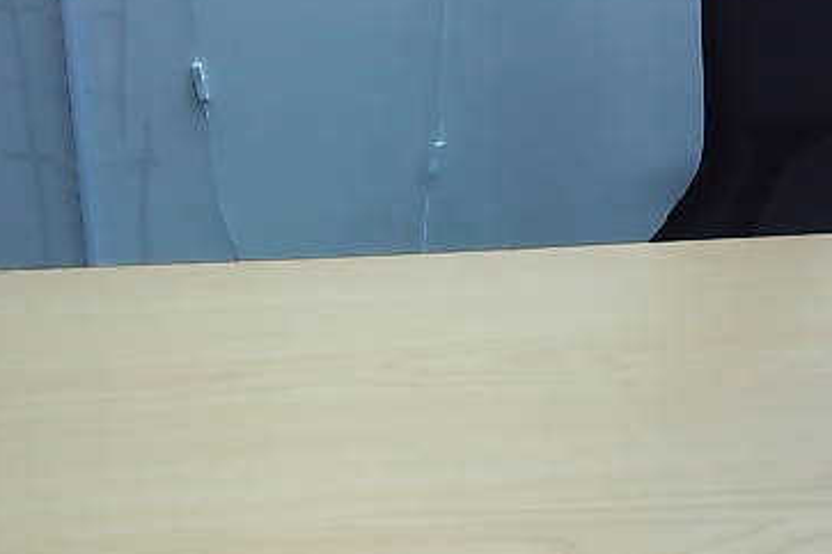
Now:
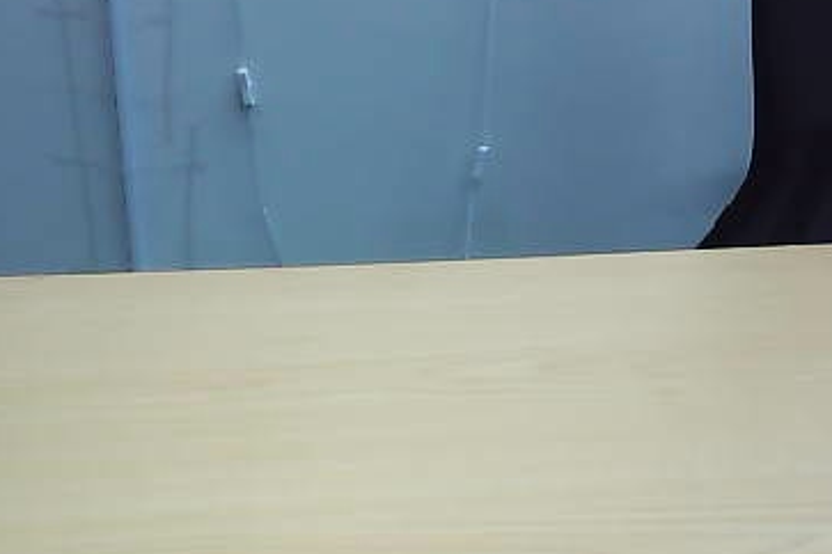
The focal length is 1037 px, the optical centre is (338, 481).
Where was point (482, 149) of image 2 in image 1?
[438, 145]
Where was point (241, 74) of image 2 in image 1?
[196, 68]
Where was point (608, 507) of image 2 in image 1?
[576, 496]
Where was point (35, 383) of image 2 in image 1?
out of view
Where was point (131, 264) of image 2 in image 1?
[87, 260]
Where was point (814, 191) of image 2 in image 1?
[764, 185]
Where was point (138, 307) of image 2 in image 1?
[101, 303]
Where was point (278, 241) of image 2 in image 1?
[235, 237]
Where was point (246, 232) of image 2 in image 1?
[203, 228]
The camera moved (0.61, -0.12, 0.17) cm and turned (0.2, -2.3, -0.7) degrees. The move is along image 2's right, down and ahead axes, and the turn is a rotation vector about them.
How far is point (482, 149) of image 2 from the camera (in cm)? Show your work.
Match in image 1: (438, 145)
Lens distortion: small
With the camera's turn undone = (438, 145) rotated by (-0.2, 2.3, 0.7) degrees = (484, 149)
Disparity in x = 484 - 482 = 2 px, too small to triangulate
Depth ≈ 195.1 cm
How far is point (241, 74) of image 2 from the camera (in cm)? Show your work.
Match in image 1: (196, 68)
Lens distortion: small
With the camera's turn undone = (196, 68) rotated by (-0.2, 2.3, 0.7) degrees = (243, 73)
Disparity in x = 243 - 241 = 2 px, too small to triangulate
Depth ≈ 182.8 cm
